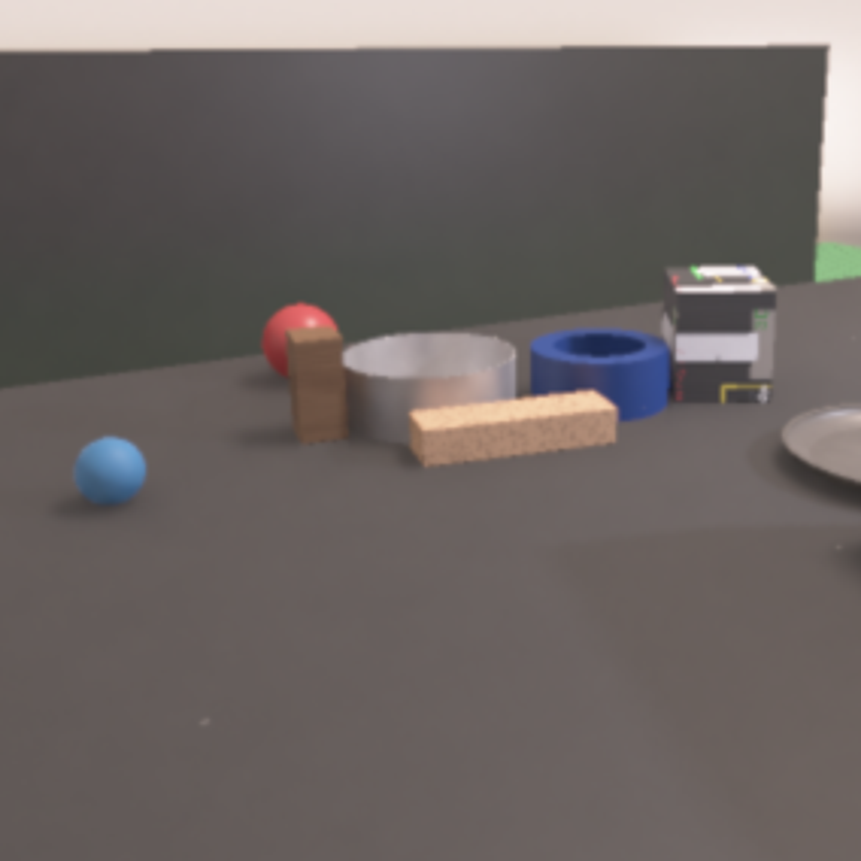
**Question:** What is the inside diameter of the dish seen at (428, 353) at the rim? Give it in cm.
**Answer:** 13.4

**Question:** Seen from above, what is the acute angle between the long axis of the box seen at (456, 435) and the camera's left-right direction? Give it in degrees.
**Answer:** 14

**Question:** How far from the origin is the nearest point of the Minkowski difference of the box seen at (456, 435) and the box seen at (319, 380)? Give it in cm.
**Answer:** 5.3

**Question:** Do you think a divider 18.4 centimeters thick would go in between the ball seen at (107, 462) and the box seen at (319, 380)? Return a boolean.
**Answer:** False

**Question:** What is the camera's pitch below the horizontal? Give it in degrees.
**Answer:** 19

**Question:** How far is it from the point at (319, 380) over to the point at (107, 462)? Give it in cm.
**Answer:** 16.9

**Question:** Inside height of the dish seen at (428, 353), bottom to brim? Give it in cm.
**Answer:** 4.9

